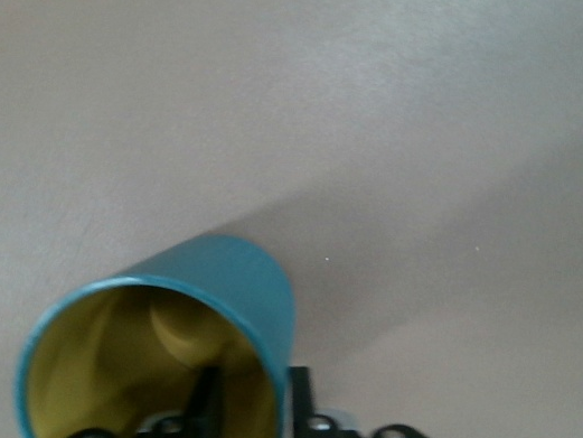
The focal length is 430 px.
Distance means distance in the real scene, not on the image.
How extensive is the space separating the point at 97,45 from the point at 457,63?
0.518ft

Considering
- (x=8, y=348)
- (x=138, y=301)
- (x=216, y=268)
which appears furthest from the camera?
(x=8, y=348)

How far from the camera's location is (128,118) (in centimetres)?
19.5

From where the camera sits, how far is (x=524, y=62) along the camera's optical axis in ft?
0.623

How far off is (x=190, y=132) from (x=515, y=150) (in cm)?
14.5

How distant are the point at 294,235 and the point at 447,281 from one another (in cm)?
7.4

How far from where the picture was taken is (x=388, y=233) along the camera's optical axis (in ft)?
0.654

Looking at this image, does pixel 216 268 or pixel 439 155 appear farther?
pixel 439 155

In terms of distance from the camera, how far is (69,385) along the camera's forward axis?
0.144m

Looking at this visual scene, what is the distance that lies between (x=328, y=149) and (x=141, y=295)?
105 millimetres

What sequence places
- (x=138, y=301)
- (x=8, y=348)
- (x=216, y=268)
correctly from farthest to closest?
1. (x=8, y=348)
2. (x=138, y=301)
3. (x=216, y=268)

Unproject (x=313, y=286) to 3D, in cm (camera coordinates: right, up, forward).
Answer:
(1.0, -3.1, 20.2)

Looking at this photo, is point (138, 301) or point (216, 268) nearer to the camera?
point (216, 268)

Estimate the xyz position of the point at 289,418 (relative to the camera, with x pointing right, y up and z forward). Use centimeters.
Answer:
(-0.1, -8.0, 17.2)

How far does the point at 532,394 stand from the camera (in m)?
0.207

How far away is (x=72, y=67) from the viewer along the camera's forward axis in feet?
0.631

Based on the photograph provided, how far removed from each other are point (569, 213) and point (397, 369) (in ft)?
0.347

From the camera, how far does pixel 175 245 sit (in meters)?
0.196

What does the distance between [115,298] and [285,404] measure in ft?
0.269

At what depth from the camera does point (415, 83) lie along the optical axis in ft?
0.629

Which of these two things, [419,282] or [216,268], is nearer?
[216,268]

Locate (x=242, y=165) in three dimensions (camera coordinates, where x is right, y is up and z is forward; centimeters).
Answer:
(-2.2, 2.4, 19.7)

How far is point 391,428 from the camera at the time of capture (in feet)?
0.363
